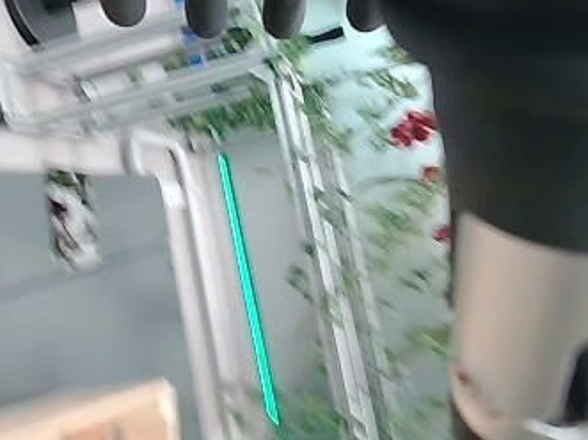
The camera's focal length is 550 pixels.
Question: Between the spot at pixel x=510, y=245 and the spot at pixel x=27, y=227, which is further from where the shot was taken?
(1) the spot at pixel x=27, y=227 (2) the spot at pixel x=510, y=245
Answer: 1

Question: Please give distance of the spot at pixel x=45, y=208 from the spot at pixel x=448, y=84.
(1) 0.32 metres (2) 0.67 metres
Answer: 2

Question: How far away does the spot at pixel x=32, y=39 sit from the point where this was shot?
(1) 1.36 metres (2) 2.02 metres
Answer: 1

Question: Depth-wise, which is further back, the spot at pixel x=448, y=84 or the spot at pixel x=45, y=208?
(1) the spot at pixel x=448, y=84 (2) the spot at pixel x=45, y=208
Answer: 2

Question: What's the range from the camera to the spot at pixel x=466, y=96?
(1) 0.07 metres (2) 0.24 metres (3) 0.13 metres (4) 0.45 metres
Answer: 1

